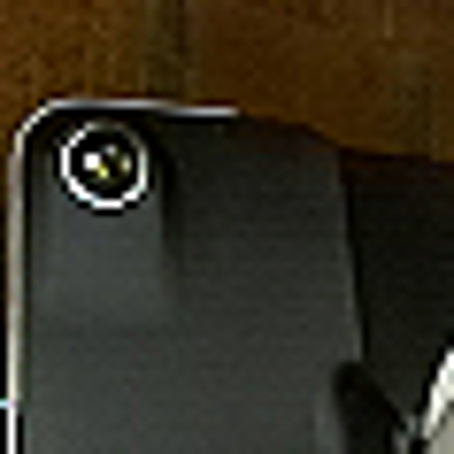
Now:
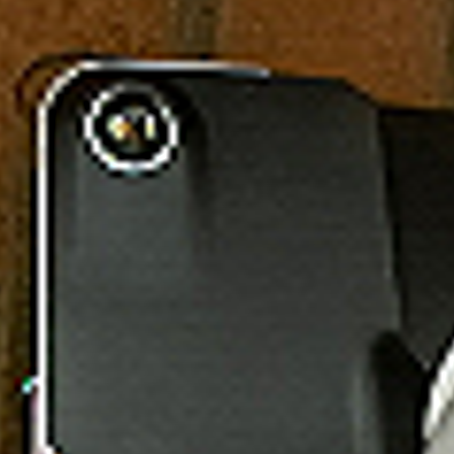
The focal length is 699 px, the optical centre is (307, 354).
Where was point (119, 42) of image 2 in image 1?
hidden
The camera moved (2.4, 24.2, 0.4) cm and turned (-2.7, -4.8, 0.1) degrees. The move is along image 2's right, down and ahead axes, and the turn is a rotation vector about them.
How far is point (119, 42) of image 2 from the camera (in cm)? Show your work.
Match in image 1: hidden, so can't triangulate
Depth by eye ~ 74.0 cm
